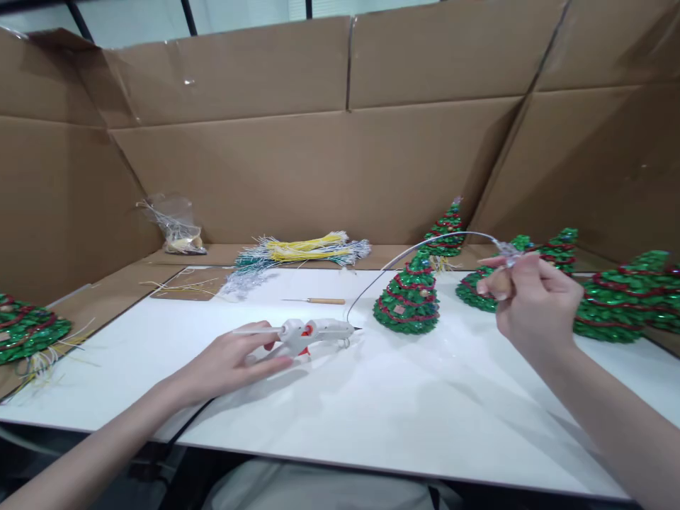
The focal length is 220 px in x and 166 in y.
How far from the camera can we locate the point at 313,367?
0.303 metres

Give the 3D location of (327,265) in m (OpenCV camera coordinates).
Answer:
(-0.036, 0.035, 0.567)

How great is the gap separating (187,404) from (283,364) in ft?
0.334

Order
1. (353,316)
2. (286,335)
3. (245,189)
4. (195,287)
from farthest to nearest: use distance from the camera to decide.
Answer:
(245,189)
(195,287)
(353,316)
(286,335)

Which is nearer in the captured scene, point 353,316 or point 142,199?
point 353,316

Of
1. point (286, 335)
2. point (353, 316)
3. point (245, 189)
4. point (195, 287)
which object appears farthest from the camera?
point (245, 189)

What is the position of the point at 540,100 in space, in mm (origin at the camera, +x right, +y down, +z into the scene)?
(379, -395, 493)

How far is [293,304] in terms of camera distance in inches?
16.79

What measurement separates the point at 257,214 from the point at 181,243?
0.853 feet

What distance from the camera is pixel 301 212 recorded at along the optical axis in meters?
0.619

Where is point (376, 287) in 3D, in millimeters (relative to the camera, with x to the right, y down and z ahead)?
(71, 89, 480)

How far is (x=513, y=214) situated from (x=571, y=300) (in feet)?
1.692

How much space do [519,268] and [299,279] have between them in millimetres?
379

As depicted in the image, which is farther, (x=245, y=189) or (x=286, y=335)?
(x=245, y=189)

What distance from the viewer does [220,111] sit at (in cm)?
58.9

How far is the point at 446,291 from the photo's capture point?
486mm

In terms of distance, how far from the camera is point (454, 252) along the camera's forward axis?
25.09 inches

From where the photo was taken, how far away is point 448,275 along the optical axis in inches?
21.32

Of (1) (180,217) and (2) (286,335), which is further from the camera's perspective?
(1) (180,217)

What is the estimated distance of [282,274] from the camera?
0.525 metres

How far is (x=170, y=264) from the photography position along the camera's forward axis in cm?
55.9

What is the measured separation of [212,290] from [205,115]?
63.6 centimetres

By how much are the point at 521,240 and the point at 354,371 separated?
358mm
